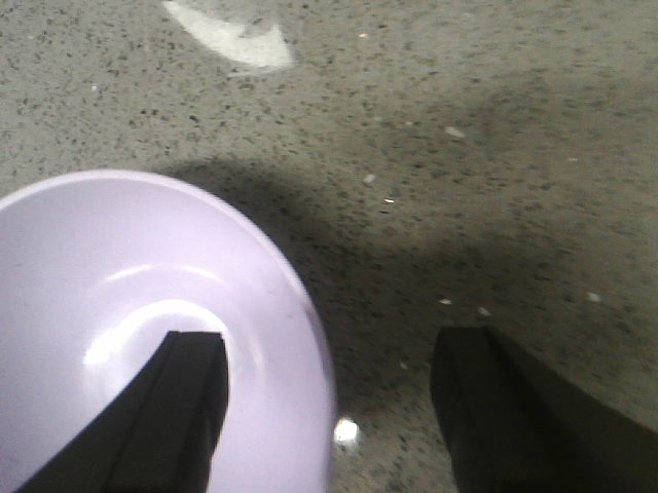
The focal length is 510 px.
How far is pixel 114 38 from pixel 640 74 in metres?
0.217

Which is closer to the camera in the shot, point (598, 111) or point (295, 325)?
point (295, 325)

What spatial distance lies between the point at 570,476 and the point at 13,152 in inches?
9.38

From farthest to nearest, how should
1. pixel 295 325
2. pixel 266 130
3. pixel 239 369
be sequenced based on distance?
pixel 266 130 > pixel 239 369 > pixel 295 325

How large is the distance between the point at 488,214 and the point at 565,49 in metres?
0.073

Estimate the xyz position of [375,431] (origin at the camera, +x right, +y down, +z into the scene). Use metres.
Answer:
(0.017, 0.076, 0.194)

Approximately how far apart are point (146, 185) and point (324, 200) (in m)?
0.073

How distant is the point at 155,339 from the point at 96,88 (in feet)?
0.368

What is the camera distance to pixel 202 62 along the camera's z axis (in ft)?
0.716

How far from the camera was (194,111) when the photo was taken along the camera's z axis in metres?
0.216

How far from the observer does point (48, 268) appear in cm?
17.8

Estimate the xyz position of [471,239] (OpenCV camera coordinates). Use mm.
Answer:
(55, 4, 198)

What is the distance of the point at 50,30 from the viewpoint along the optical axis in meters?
0.228

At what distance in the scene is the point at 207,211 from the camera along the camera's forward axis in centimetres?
15.6

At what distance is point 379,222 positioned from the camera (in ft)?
0.664

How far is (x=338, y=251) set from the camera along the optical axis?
0.665 feet

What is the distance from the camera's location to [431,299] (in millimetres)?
197

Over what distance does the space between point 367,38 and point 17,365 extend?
18.0 centimetres

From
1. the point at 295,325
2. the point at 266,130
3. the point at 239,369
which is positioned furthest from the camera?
the point at 266,130

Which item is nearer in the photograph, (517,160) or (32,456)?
(32,456)

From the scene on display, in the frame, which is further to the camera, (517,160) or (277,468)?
(517,160)

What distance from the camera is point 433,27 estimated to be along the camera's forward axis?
211 mm

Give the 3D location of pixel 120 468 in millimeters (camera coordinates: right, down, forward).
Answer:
(-30, 34, 73)
